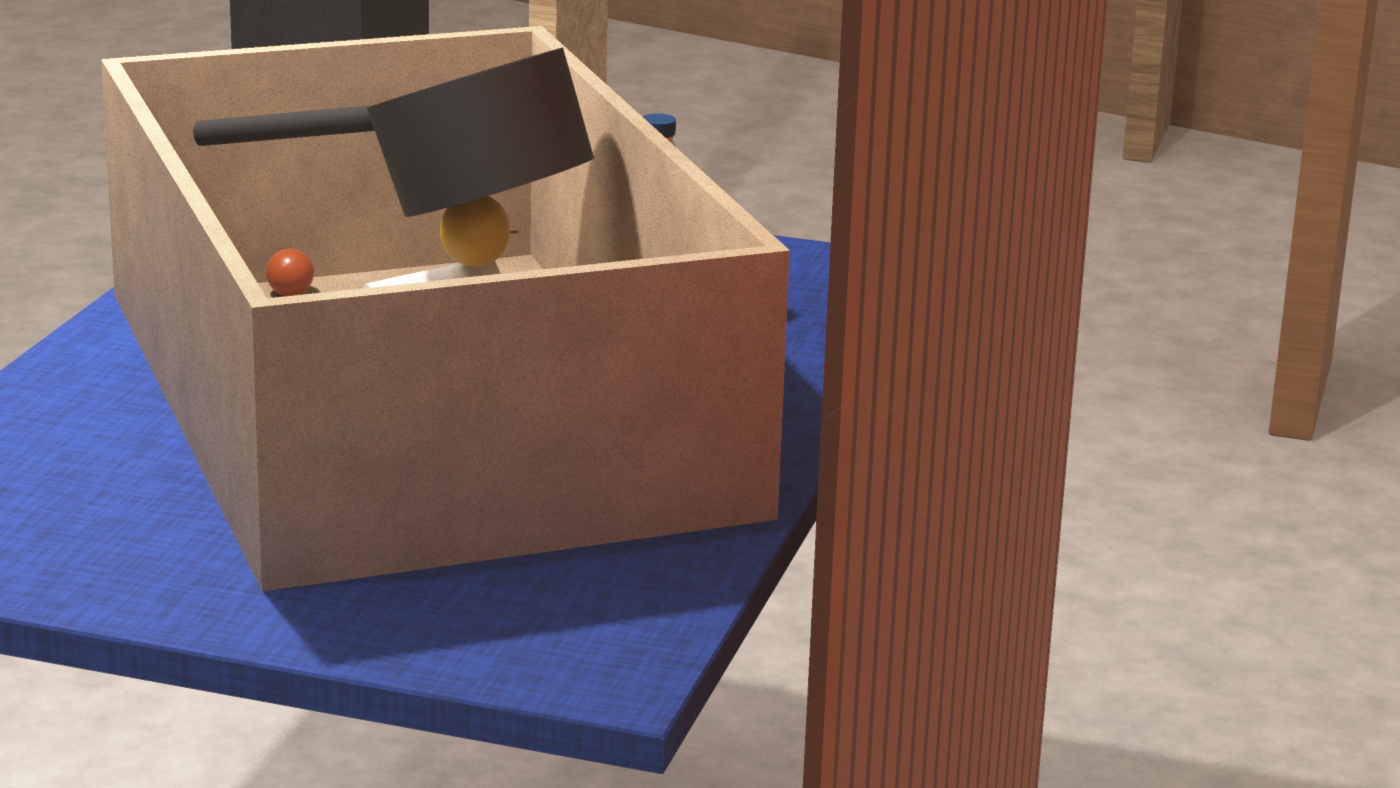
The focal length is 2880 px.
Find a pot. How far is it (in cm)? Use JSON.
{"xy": [450, 132], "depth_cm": 230.2}
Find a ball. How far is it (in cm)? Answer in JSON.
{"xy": [290, 272], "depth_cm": 255.7}
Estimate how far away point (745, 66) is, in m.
5.665
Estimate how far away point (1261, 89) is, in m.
5.289
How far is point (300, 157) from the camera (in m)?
2.578
